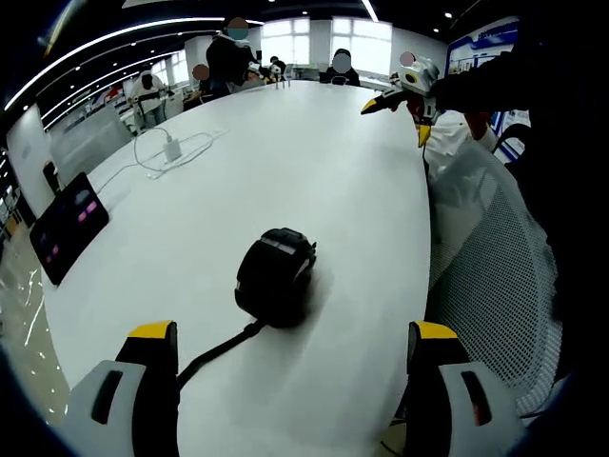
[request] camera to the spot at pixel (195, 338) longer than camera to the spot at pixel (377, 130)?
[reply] nope
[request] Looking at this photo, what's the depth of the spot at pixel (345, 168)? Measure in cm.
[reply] approximately 40.6cm
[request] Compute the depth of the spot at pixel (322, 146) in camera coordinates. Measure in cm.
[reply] approximately 47.7cm
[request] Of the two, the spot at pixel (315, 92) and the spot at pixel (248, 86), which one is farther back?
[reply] the spot at pixel (248, 86)
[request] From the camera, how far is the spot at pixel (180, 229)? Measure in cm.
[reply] approximately 28.7cm
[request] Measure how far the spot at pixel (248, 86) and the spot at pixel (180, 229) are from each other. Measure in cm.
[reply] approximately 152.2cm
